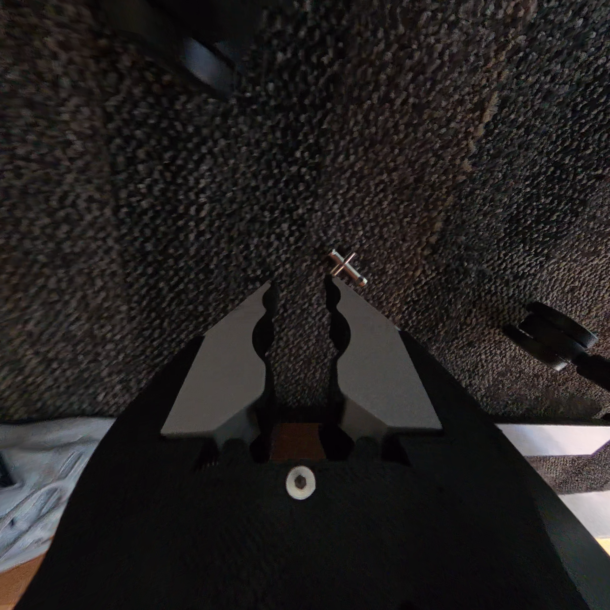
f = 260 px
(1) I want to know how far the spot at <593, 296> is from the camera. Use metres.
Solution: around 0.293 m
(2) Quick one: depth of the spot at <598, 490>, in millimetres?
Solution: around 536 mm
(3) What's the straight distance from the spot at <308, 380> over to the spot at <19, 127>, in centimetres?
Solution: around 29.1 cm
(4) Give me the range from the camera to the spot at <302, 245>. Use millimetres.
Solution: around 213 mm
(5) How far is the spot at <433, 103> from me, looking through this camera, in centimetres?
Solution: around 17.7 cm
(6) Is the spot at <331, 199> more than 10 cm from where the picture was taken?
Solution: yes
